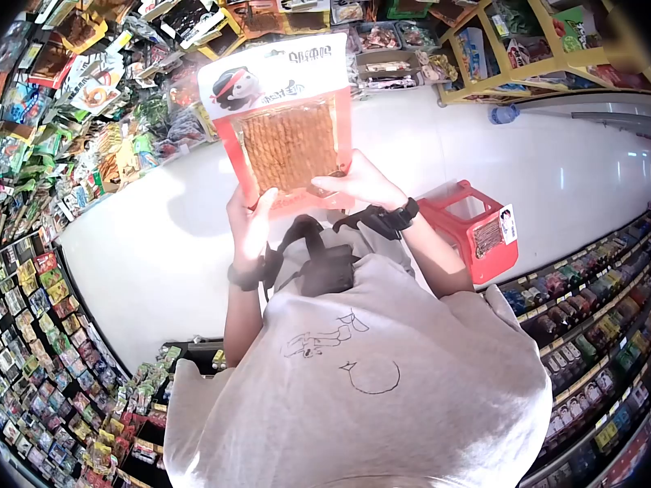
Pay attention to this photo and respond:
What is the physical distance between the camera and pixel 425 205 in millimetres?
1266

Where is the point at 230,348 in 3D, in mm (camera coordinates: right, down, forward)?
(-169, 187, 399)

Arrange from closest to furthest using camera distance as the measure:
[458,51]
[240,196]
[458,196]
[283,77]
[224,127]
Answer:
[283,77]
[224,127]
[240,196]
[458,51]
[458,196]

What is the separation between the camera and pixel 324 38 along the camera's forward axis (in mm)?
203

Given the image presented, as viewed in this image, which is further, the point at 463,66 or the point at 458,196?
the point at 458,196

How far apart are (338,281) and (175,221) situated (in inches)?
59.36

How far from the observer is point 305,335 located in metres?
0.280

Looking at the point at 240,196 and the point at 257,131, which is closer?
the point at 257,131

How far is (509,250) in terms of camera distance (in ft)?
3.018

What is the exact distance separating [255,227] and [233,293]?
12.2 centimetres

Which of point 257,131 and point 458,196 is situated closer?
point 257,131

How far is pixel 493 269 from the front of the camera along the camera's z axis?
949mm

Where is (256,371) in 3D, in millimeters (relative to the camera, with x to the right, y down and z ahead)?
(-83, 155, 267)

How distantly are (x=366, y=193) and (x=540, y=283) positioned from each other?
5.490ft

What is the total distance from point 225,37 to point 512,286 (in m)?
2.132

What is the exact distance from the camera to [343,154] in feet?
1.141

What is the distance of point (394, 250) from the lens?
47.5cm

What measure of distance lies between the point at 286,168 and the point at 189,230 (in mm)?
1355

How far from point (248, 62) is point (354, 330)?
0.326 m

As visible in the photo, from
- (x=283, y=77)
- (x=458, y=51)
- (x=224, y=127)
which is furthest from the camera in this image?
(x=458, y=51)

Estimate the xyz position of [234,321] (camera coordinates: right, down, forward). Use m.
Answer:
(-0.156, 0.134, 0.396)

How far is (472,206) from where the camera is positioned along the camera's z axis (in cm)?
127.6

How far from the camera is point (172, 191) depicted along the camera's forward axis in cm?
137.4
